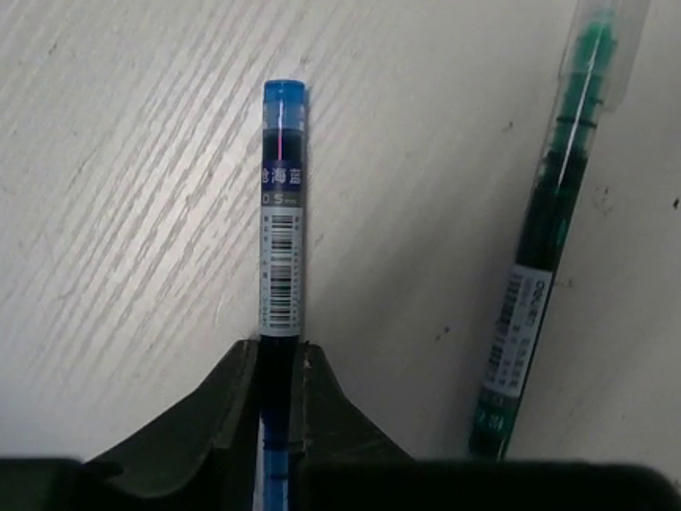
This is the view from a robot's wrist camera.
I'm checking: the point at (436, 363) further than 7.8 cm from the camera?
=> Yes
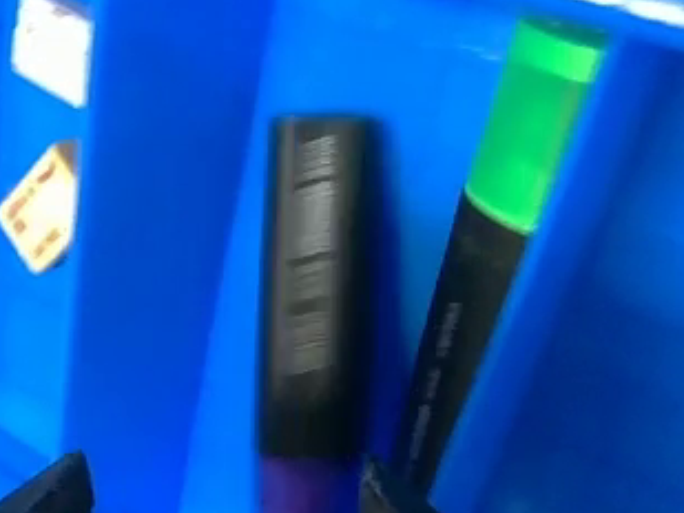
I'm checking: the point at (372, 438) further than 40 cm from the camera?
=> No
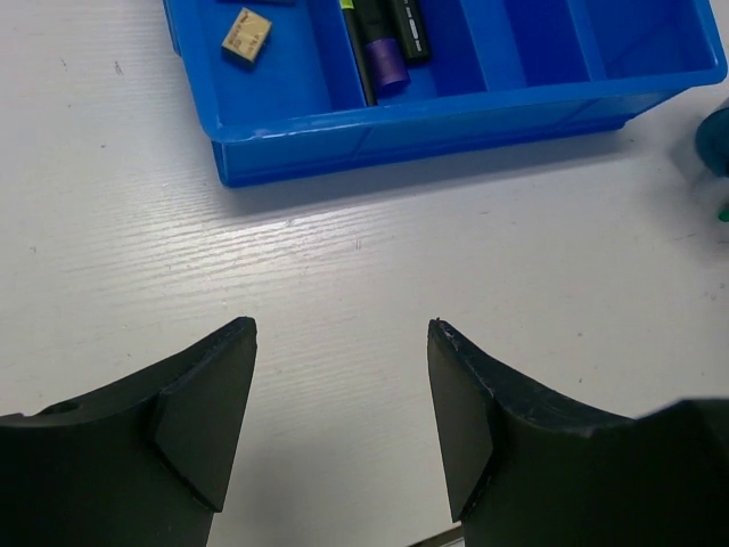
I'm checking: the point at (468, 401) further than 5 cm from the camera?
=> Yes
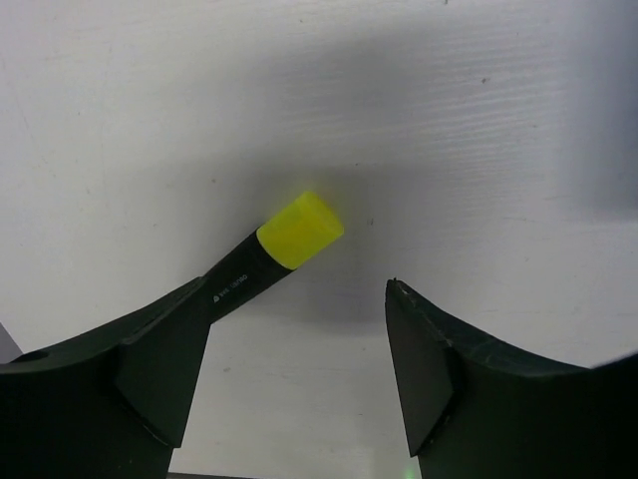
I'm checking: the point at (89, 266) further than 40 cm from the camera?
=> No
